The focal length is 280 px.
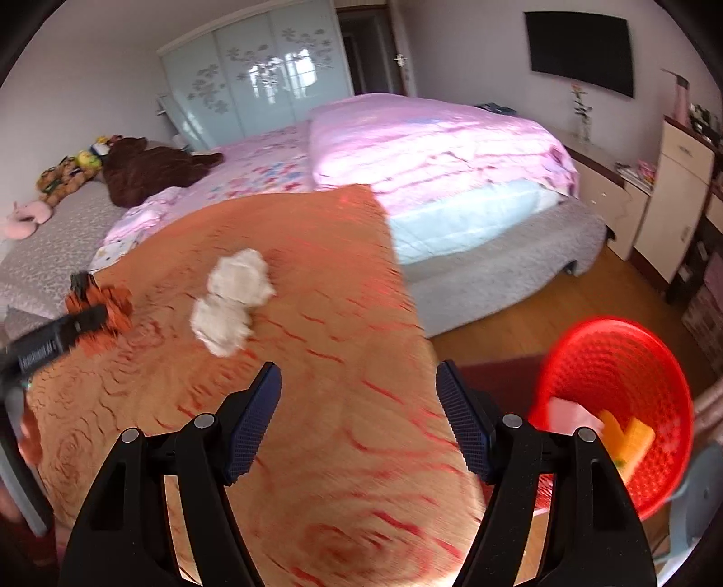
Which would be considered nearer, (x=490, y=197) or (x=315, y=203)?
(x=315, y=203)

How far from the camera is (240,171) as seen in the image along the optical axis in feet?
3.635

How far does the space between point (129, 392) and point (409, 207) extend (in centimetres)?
67.6

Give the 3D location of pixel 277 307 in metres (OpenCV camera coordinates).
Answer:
(-0.067, 0.008, 0.224)

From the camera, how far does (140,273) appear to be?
1.059ft

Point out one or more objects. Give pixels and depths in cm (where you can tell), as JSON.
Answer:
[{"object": "red mesh basket", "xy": [633, 361]}, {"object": "wad", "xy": [233, 302], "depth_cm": 19.6}, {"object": "bag", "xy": [117, 307]}]

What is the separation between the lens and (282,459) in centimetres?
13.6

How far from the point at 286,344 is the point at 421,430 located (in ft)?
0.367

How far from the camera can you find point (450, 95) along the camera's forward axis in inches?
99.50

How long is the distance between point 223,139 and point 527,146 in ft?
11.713

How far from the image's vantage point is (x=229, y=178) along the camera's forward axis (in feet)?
3.524

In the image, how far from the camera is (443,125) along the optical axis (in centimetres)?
65.7

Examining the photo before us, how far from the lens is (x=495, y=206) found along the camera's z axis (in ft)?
2.286

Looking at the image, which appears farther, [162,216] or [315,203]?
[162,216]

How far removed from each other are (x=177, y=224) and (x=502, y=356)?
0.935 metres

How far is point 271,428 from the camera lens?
0.496 ft

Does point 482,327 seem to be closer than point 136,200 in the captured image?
Yes

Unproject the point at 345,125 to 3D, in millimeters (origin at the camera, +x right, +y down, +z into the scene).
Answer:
(-44, -558, 780)
